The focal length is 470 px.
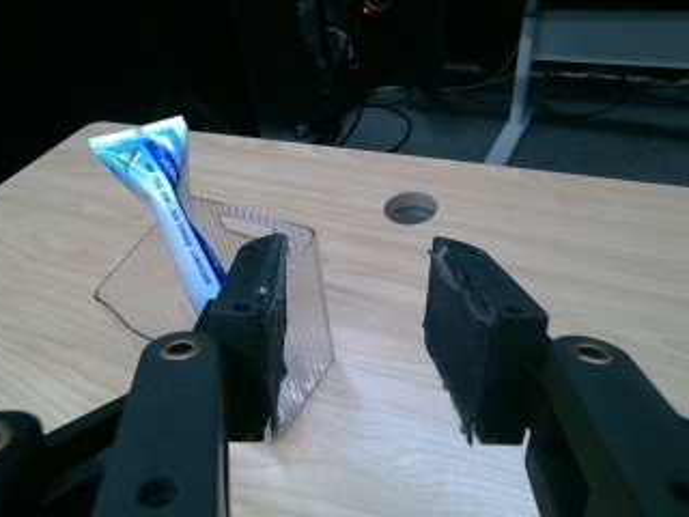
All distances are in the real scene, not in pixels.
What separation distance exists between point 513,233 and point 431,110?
1.534 meters

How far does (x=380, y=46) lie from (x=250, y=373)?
193.8cm

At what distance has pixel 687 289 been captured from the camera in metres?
0.340

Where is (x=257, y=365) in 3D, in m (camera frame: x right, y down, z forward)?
(-0.014, 0.017, 0.076)

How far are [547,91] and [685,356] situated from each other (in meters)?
1.753

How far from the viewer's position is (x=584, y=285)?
1.164ft

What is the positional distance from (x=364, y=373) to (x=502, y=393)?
0.255 metres

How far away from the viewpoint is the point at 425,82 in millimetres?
1641

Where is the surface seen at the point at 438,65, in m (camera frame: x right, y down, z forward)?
(0.305, -0.633, 1.551)

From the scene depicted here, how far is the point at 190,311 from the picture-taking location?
1.108 ft

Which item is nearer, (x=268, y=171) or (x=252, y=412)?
(x=252, y=412)

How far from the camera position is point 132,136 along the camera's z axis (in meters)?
0.275

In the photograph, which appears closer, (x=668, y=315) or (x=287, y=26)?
(x=668, y=315)

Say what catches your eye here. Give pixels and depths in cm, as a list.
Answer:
- box [302, 313]: 26.9 cm
- tube [166, 205]: 26.3 cm

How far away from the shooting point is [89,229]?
497 mm

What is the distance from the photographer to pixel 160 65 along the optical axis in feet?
3.951

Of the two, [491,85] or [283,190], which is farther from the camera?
[491,85]

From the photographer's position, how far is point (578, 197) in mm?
425
